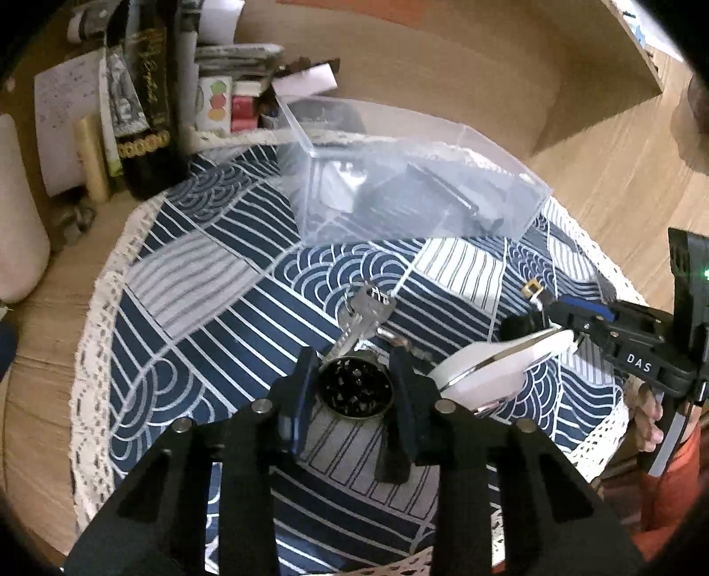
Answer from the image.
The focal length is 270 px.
I'd like the distance from the camera to the spot at (329, 312). Round it. Reply in plain English.
Answer:
Close to 0.16 m.
Depth reading at the spot at (274, 276)? Round it. Reply in plain English.
Answer:
Estimated at 0.16 m.
closer to camera: the spot at (423, 453) or the spot at (177, 103)? Reply in plain English.
Answer:
Closer: the spot at (423, 453)
how far between the spot at (274, 276) and the spot at (382, 433)
Round it. Reply in plain English.
Answer:
Roughly 0.11 m.
Report the depth value at the spot at (181, 230). Round it. Reply in plain English.
Answer:
Depth: 0.17 m.
Quick check: how far is the spot at (329, 312) from the spot at (423, 453)? Round it. Reply in plain English.
Answer:
Looks like 0.10 m.
